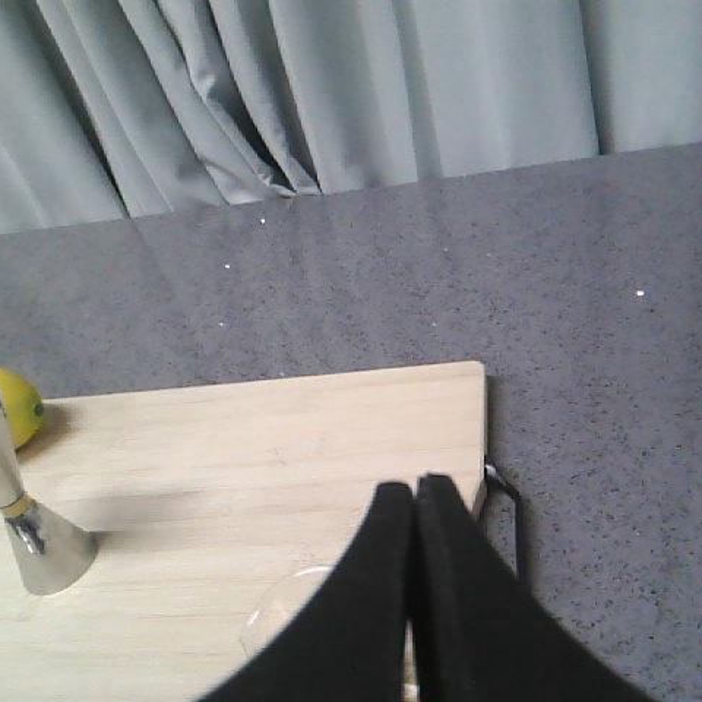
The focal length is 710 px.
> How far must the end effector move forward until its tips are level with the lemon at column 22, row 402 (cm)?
Approx. 33.0 centimetres.
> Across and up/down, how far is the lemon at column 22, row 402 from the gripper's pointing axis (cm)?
You'd move 25.5 centimetres to the left and 13.5 centimetres down.
